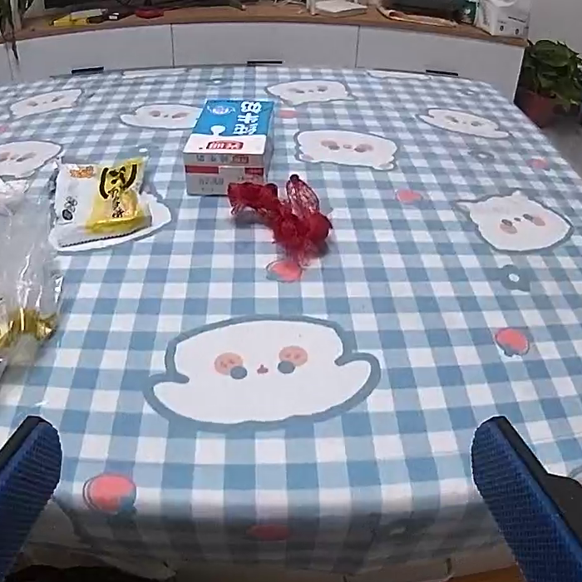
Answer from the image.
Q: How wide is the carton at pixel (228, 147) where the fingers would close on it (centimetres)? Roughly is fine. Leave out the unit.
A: 7
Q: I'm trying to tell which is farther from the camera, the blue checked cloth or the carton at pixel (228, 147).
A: carton
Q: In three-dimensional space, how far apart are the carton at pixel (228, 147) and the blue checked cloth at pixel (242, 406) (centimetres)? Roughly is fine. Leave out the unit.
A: 22
